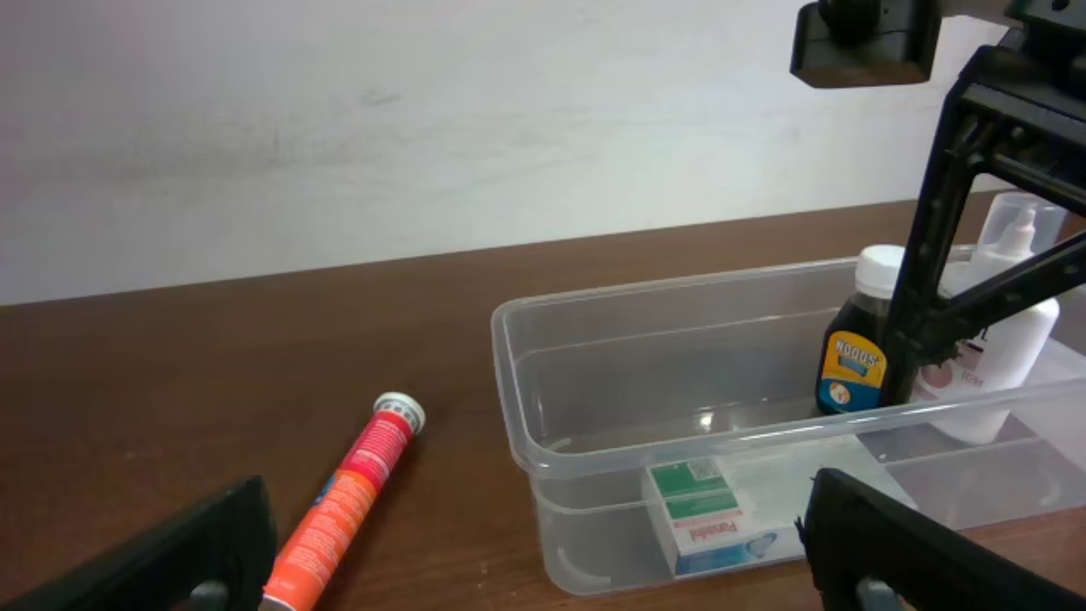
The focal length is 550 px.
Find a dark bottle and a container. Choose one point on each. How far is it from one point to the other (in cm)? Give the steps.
Dark bottle: pixel (854, 358), depth ≈ 32.5 cm
Container: pixel (657, 372), depth ≈ 34.9 cm
Difference across the image ≈ 11.3 cm
Depth difference = 34.9 - 32.5 = 2.4 cm
Distance = √(difference across the image² + depth difference²) = √(11.3² + 2.4²) = 11.6 cm
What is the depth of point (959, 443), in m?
0.243
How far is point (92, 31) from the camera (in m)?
0.486
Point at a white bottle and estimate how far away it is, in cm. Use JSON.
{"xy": [990, 367], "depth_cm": 30.4}
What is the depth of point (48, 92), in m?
0.500
